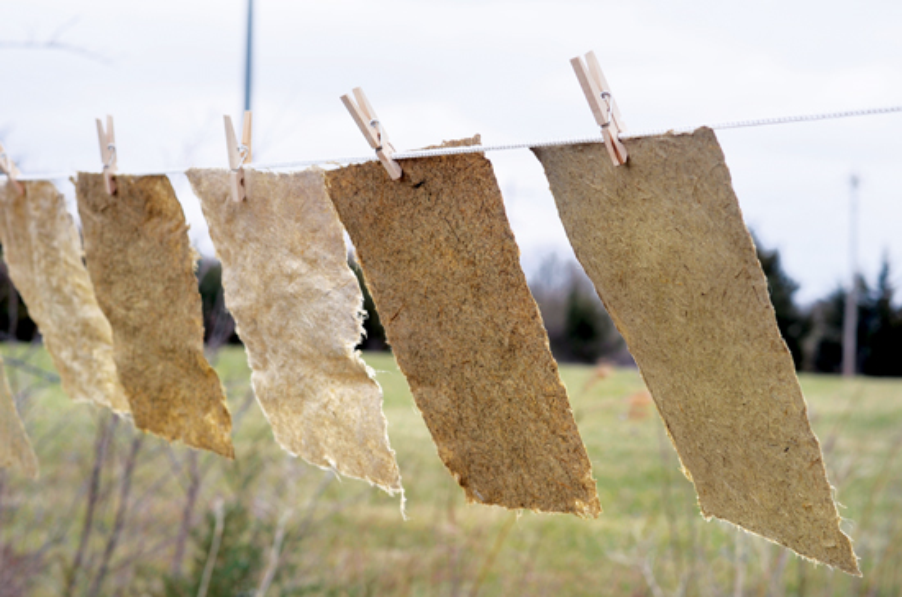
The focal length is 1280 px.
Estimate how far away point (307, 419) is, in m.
1.00
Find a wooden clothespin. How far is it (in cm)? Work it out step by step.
Location: (602, 105)
Edges: (581, 56), (624, 163)
Apparent span = √((624 - 581)² + (163 - 56)²) = 115 px
Real span ≈ 7.2 cm
Depth = focal length × real span / apparent span = 1280 × 7.2 / 115 = 80.1 cm
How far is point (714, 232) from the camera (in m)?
0.78
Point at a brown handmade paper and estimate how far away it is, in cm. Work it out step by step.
Location: (701, 332)
Edges: (599, 145), (848, 571)
Apparent span = √((848 - 599)² + (571 - 145)²) = 493 px
Real span ≈ 31.2 cm
Depth = focal length × real span / apparent span = 1280 × 31.2 / 493 = 81.0 cm
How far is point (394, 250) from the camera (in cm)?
91.9
